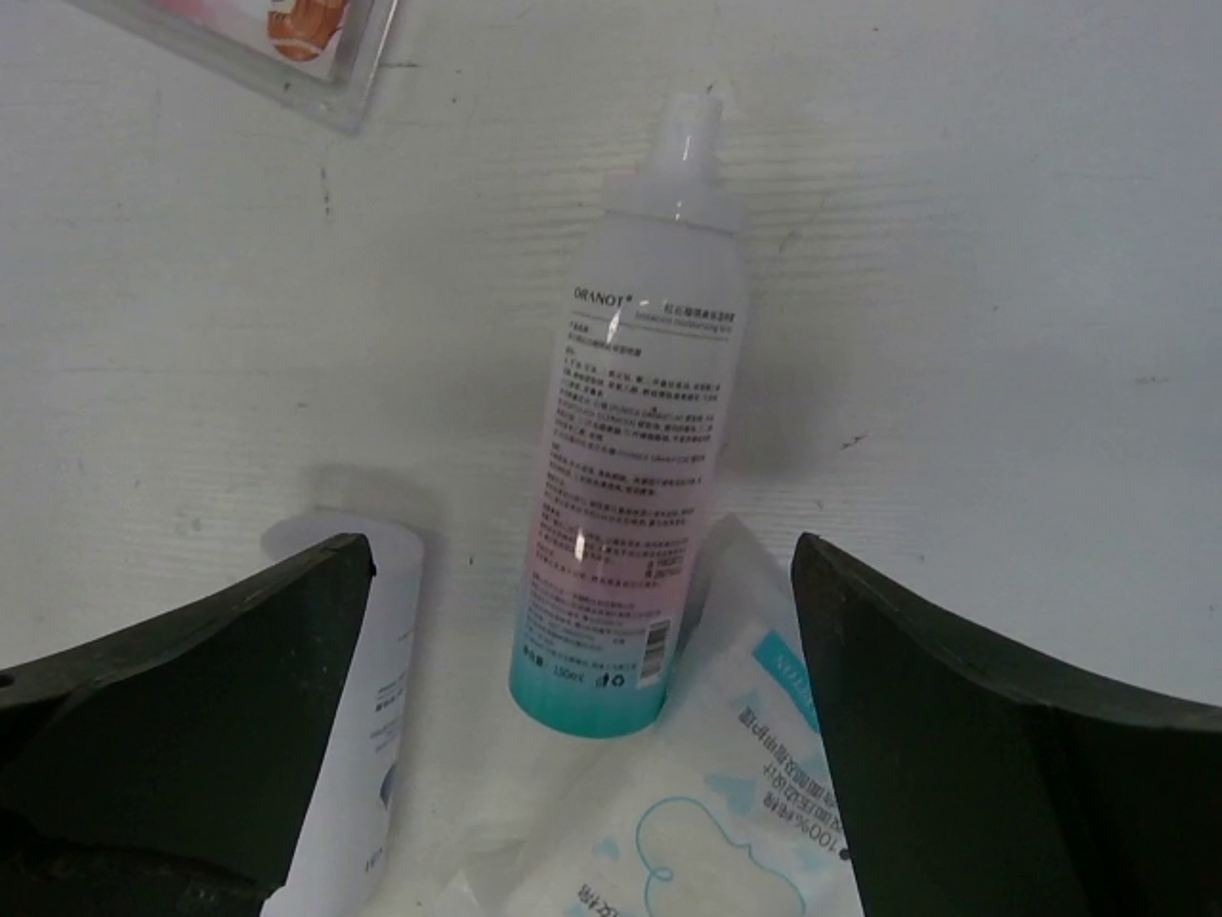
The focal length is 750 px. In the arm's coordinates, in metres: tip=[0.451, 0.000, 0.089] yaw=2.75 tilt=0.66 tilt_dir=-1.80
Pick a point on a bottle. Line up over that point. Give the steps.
Bottle: at (631, 459)
Where the gripper would land: (599, 514)
Offset right in the picture ≈ 0.008 m
Offset up in the picture ≈ 0.013 m
Picture right, in the arm's axes = (cos(yaw), sin(yaw)) = (cos(2.75), sin(2.75)) = (-0.924, 0.382)
Picture up, in the arm's axes = (-sin(yaw), cos(yaw)) = (-0.382, -0.924)
Move = offset right * picture right + offset up * picture up = 0.008 * (-0.924, 0.382) + 0.013 * (-0.382, -0.924) = (-0.012, -0.009) m
Goal = tip + move = (0.451, 0.000) + (-0.012, -0.009) = (0.439, -0.009) m
Length of the move = sqrt((-0.012)^2 + (-0.009)^2) = 0.015 m
Lined up before moving (within 0.02 m)? 0.015 < 0.02, so yes
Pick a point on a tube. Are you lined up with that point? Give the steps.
Tube: at (354, 765)
Where the gripper would land: (599, 514)
Offset right in the picture ≈ -0.073 m
Offset up in the picture ≈ -0.083 m
Picture right, in the arm's axes = (cos(yaw), sin(yaw)) = (cos(2.75), sin(2.75)) = (-0.924, 0.382)
Picture up, in the arm's axes = (-sin(yaw), cos(yaw)) = (-0.382, -0.924)
Move = offset right * picture right + offset up * picture up = -0.073 * (-0.924, 0.382) + (-0.083) * (-0.382, -0.924) = (0.099, 0.049) m
Goal = tip + move = (0.451, 0.000) + (0.099, 0.049) = (0.550, 0.049) m
Length of the move = sqrt(0.099^2 + 0.049^2) = 0.110 m
Lined up (within 0.02 m)? 0.110 >= 0.02, so no
